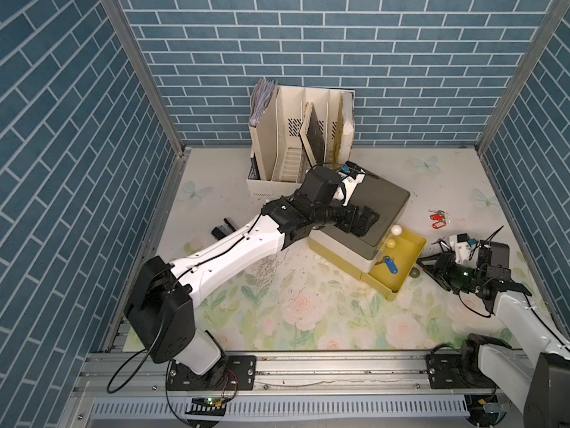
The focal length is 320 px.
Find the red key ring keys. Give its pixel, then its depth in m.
(439, 215), 1.046 m
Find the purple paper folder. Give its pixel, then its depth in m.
(263, 91), 0.965 m
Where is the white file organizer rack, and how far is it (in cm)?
(300, 129), 99.3 cm
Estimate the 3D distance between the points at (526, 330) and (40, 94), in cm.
100.1
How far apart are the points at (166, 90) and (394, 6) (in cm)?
76.8
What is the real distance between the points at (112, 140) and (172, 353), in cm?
64.3
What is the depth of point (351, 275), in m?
0.91
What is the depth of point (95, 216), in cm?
79.8
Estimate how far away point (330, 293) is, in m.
0.88
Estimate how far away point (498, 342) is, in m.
0.67
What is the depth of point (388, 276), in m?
0.90
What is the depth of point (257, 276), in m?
0.91
